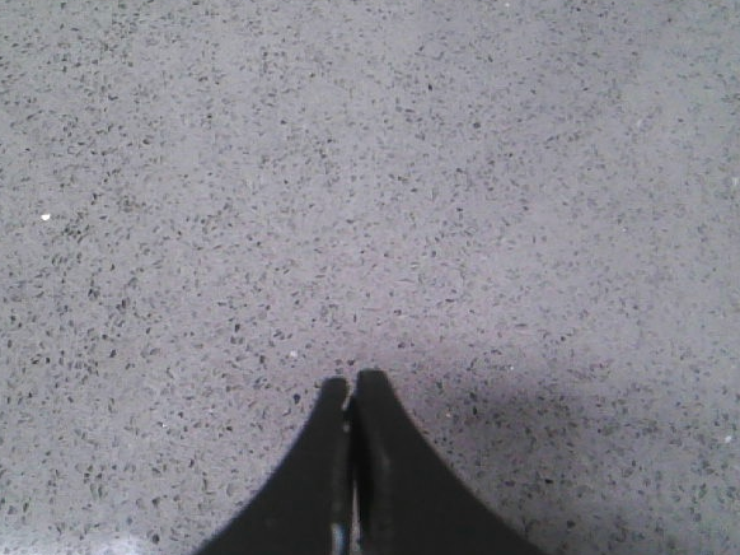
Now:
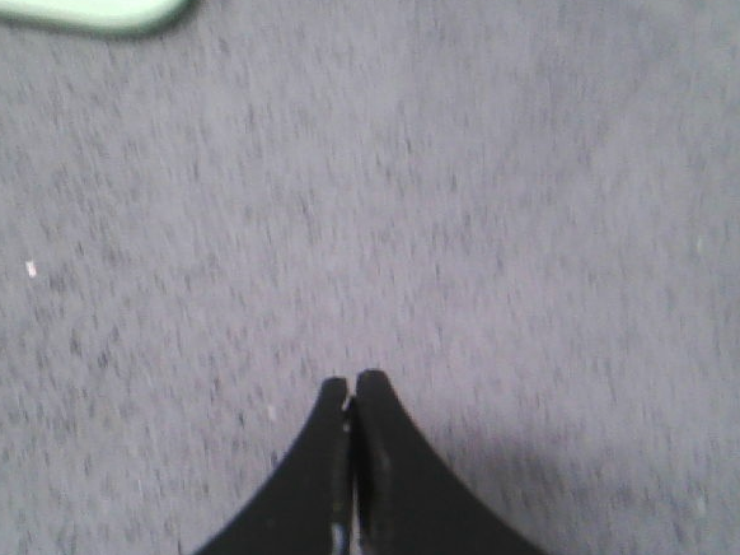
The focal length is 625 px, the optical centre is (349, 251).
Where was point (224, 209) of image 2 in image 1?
[239, 154]
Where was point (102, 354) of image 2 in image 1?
[121, 300]
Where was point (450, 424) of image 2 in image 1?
[472, 364]
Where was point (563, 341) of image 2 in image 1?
[590, 282]
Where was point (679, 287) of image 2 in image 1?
[710, 225]
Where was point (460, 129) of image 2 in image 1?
[480, 69]
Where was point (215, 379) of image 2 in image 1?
[235, 323]
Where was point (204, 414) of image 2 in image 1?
[225, 357]
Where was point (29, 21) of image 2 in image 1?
out of view
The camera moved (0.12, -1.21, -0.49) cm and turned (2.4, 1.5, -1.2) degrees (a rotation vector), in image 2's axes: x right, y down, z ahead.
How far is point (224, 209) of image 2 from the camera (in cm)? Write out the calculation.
In image 1: (239, 154)
Lens distortion: small
Without the rotation = (239, 154) rotated by (-2.4, -1.5, 1.2) degrees = (225, 178)
Shift in y = 178 - 209 = -31 px
Pixels from centre = 178 - 251 = -73 px
Depth = (focal length * move down - pixels from centre * move ahead) / shift = (625 * (-1.21) - (-73) * (-0.49)) / (-31) = (-756.25 - 35.77) / (-31) = -792.02 / (-31) = 25.5 cm
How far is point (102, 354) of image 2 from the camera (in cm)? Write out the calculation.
In image 1: (121, 300)
Lens distortion: small
Without the rotation = (121, 300) rotated by (-2.4, -1.5, 1.2) degrees = (100, 322)
Shift in y = 322 - 354 = -32 px
Pixels from centre = 322 - 251 = 71 px
Depth = (focal length * move down - pixels from centre * move ahead) / shift = (625 * (-1.21) - 71 * (-0.49)) / (-32) = (-756.25 - (-34.79)) / (-32) = -721.46 / (-32) = 22.5 cm
